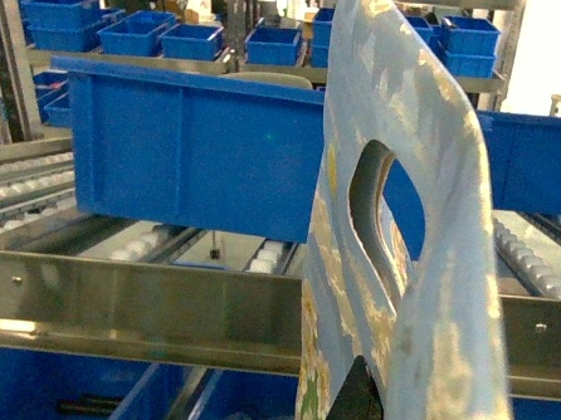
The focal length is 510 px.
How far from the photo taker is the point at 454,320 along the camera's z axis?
0.06 m

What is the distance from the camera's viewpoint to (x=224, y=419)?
0.99m

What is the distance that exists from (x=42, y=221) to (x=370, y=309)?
0.64 metres

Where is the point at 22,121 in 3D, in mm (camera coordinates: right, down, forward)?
(-588, -200, 1251)

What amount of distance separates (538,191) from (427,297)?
89.5cm

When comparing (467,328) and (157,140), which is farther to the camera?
(157,140)

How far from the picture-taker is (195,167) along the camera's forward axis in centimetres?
58.0

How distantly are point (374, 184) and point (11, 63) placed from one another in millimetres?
1288

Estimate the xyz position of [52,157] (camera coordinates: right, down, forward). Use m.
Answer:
(-0.501, -0.112, 1.194)

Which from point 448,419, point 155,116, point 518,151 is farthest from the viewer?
point 518,151

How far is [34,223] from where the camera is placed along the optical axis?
2.128ft

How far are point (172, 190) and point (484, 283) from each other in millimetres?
552

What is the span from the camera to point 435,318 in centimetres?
6.6

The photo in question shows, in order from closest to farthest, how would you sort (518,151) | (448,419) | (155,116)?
1. (448,419)
2. (155,116)
3. (518,151)

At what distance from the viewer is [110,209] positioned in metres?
0.62

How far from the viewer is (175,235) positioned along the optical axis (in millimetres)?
670

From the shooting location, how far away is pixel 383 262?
0.321ft

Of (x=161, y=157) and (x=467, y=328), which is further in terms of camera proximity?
(x=161, y=157)

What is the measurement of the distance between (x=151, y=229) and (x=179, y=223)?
78 millimetres

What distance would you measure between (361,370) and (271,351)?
1.279 feet

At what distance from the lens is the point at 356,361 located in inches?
3.52

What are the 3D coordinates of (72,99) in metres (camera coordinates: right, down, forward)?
(-0.223, -0.117, 0.586)
